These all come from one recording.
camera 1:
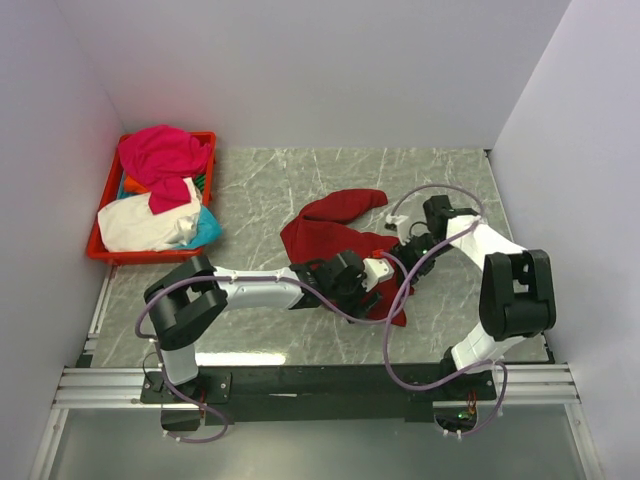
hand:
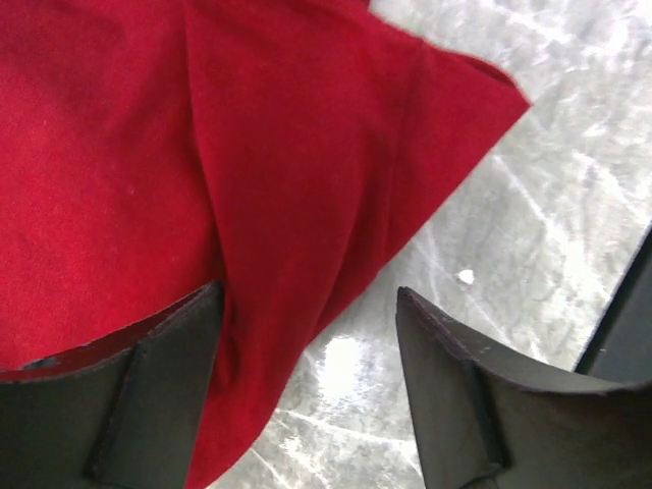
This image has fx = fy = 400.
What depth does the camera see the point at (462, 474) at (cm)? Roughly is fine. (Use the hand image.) 8
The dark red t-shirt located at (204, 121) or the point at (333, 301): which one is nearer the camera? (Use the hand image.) dark red t-shirt located at (204, 121)
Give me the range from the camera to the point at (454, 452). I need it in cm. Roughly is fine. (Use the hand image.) 8
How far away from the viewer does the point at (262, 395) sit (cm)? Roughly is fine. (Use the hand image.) 16
